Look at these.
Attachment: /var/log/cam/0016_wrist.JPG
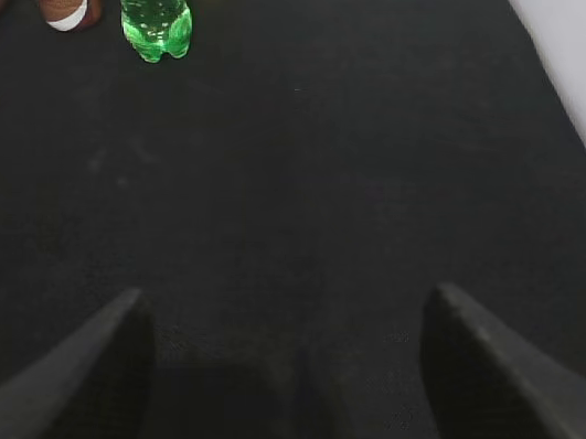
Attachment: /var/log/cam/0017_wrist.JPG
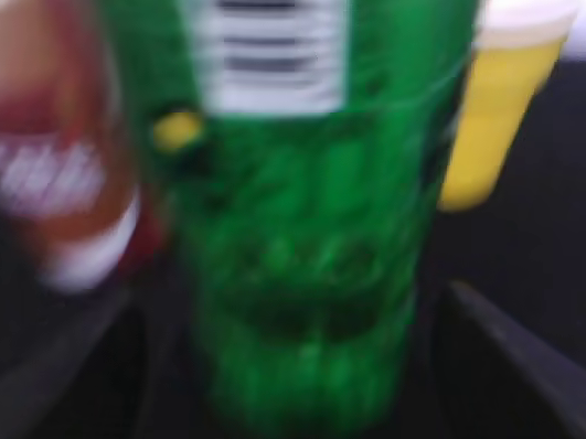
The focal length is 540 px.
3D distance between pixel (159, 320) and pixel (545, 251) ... 9 centimetres
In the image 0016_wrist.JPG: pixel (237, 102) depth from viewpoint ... 43 centimetres
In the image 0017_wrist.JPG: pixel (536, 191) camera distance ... 14 centimetres
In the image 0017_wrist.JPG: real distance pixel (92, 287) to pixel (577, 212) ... 12 centimetres
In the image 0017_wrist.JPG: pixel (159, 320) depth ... 12 centimetres
